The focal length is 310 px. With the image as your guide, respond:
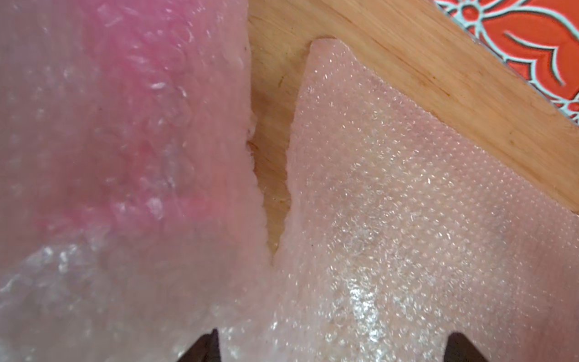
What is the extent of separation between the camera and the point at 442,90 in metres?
0.30

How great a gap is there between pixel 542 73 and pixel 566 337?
1.050 feet

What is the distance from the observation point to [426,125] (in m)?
0.27

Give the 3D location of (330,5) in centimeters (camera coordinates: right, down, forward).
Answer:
(3.7, -14.6, 26.7)

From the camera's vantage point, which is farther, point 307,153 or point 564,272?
point 564,272

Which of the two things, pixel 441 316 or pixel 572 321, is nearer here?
pixel 441 316

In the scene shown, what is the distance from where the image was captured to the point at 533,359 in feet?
0.84

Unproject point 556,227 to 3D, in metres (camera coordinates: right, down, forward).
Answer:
(0.307, 0.051, 0.314)

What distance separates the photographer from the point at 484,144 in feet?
1.00

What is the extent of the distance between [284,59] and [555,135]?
0.39 meters

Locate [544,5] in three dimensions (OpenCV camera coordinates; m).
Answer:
(0.297, -0.192, 0.316)

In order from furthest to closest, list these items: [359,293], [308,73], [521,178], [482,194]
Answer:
1. [521,178]
2. [482,194]
3. [308,73]
4. [359,293]

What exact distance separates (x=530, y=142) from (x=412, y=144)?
0.673ft

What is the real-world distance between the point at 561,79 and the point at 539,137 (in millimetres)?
111

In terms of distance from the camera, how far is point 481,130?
1.008 ft

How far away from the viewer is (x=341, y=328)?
0.20 m

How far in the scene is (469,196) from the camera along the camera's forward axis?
272 mm

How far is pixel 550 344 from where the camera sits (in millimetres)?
268

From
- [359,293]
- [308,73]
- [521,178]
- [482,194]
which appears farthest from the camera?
[521,178]

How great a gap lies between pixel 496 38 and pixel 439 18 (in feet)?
0.36

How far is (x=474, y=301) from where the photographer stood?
24.6 centimetres

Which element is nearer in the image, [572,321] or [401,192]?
[401,192]

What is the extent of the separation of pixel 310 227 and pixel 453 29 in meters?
0.29
